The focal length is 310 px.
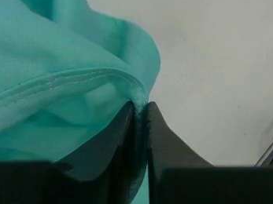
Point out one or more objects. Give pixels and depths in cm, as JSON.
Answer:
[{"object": "t-shirt", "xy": [0, 48], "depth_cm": 16.6}]

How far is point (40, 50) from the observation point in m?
0.169

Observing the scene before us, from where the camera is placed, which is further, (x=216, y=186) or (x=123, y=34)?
(x=123, y=34)

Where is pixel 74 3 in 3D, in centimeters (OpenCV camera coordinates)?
(-4.7, -7.5, 23.0)

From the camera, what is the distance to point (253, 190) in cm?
3.8

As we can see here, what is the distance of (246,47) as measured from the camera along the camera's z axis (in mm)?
325

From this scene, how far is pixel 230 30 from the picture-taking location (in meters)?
0.316

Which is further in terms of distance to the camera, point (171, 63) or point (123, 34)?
point (171, 63)

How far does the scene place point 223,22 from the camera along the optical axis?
312mm

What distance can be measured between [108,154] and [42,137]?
0.440 ft

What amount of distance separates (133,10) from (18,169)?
249 millimetres

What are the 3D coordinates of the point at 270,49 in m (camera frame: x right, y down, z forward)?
(0.154, -0.060, 0.340)

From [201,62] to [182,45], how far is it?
0.027 metres

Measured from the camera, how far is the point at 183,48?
0.293 meters

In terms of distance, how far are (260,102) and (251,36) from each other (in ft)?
0.243

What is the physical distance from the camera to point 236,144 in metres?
0.321

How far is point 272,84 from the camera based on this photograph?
0.340 meters
